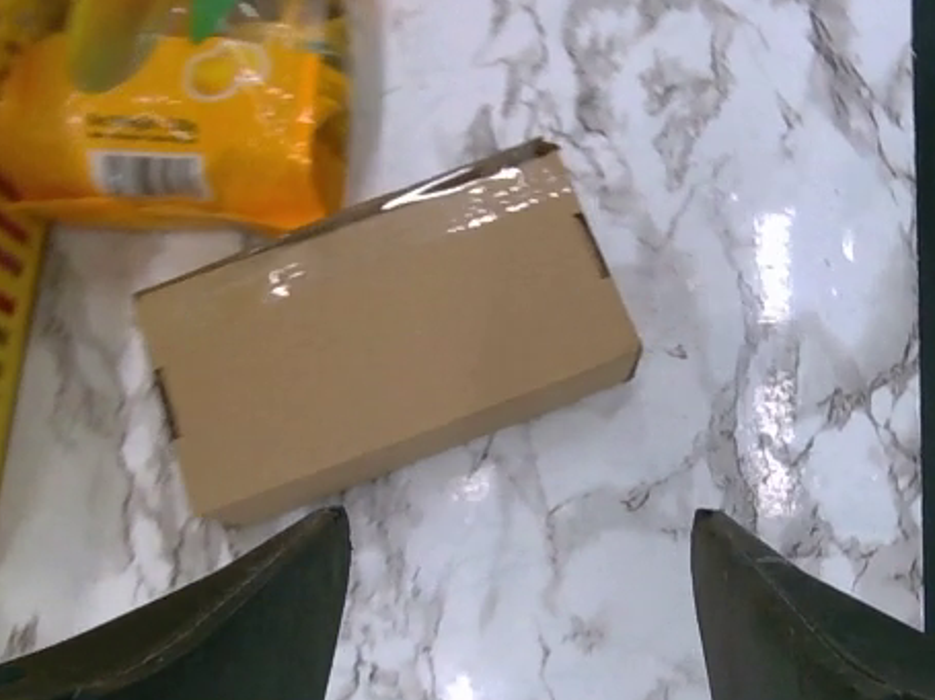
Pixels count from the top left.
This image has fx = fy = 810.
direction to move the box at x=449, y=310 to reach the yellow packet at x=173, y=95, left or right: left
The vertical direction in the picture that takes the box at x=449, y=310 to the yellow packet at x=173, y=95 is up.
